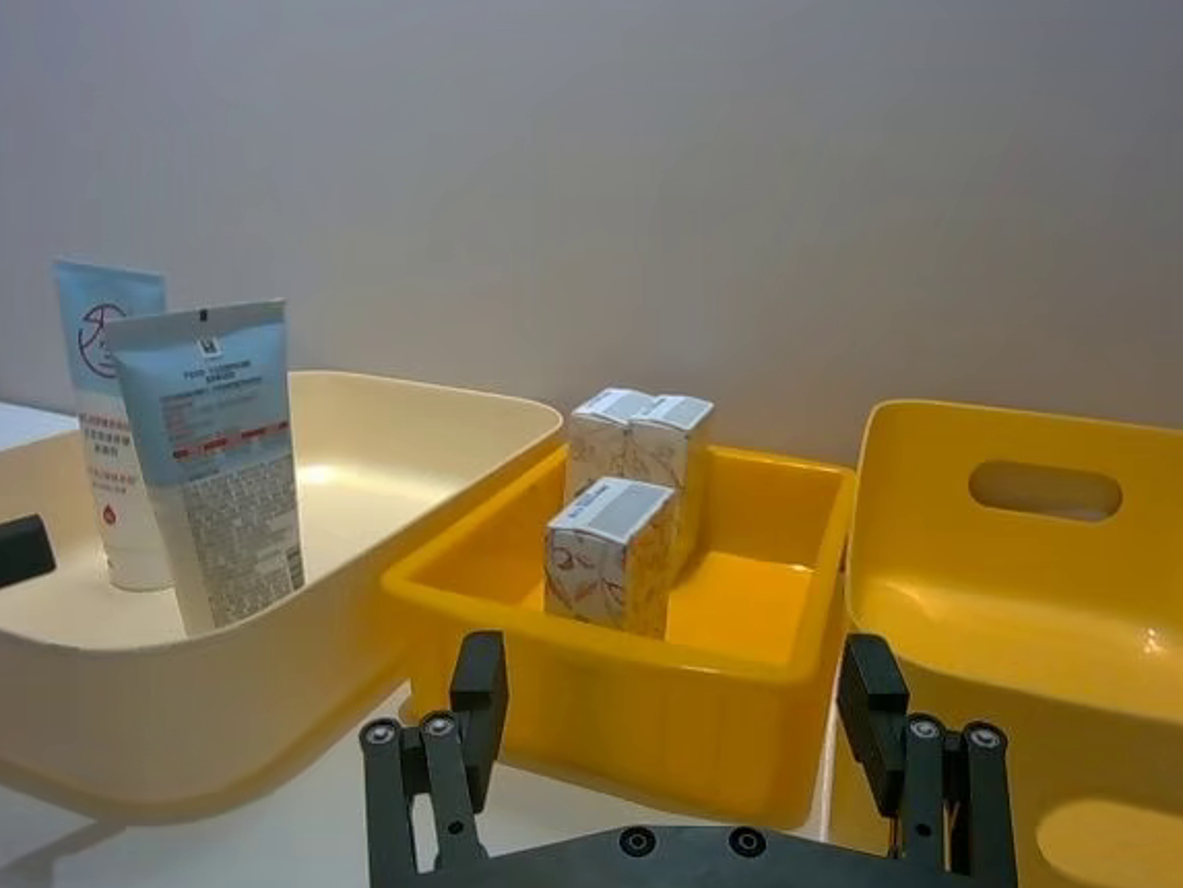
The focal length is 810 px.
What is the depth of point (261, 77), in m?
0.561
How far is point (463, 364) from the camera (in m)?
0.584
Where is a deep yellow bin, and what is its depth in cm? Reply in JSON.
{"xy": [700, 721], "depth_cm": 30.4}
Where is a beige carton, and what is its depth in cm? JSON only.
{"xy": [610, 542], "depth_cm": 30.9}
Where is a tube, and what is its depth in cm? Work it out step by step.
Position in the image: (201, 372)
Opposite edges: (145, 479), (292, 456)
Size in the image = √((292 − 145)² + (479 − 456)²) = 149 px
Actual size ≈ 5.8 cm
Distance from the camera = focal length × actual size / size in the image = 810 × 5.8 / 149 = 31.5 cm
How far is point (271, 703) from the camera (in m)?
0.314
